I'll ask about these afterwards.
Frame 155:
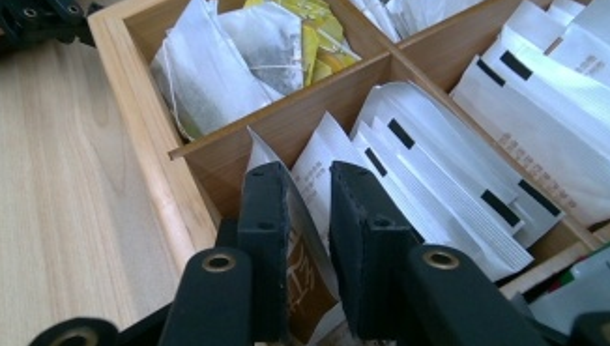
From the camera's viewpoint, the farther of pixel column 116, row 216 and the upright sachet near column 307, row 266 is pixel column 116, row 216.
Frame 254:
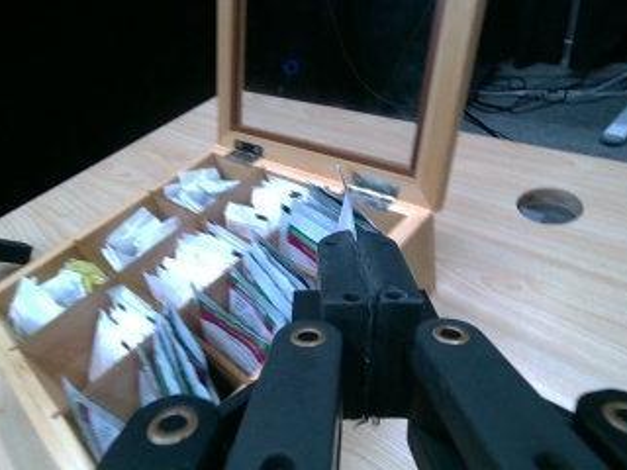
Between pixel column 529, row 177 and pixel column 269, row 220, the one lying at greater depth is pixel column 529, row 177.
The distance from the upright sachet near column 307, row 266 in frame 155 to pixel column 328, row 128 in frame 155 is 5 cm.
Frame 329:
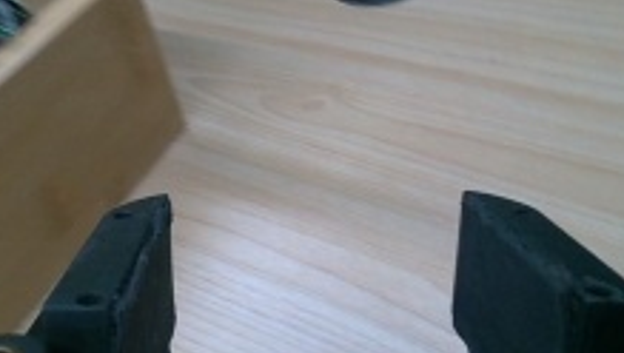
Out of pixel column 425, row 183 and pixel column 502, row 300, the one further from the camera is pixel column 425, row 183.
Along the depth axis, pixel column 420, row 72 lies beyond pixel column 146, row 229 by 18 cm.
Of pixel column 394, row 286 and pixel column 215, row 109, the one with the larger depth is pixel column 215, row 109.
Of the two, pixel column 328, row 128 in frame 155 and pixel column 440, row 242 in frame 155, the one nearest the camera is pixel column 440, row 242 in frame 155.
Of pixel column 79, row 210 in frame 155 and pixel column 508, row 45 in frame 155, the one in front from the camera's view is pixel column 508, row 45 in frame 155.
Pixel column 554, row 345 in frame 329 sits 7 cm from the camera.
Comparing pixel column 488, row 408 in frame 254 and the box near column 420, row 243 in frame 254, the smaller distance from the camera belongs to pixel column 488, row 408 in frame 254.
